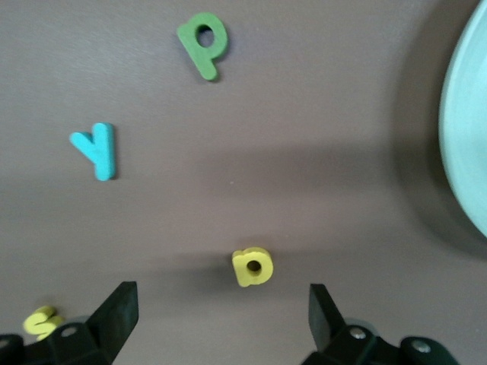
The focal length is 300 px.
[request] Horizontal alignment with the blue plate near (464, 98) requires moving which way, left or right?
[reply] Right.
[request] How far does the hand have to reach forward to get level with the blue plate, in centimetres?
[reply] 0.7cm.
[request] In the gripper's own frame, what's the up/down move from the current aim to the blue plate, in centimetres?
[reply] Up 10.6cm.
